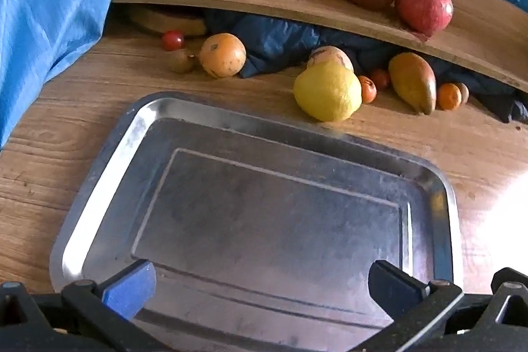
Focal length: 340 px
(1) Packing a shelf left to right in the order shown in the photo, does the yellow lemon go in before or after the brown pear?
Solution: before
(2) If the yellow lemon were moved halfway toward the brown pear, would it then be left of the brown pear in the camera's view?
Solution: yes
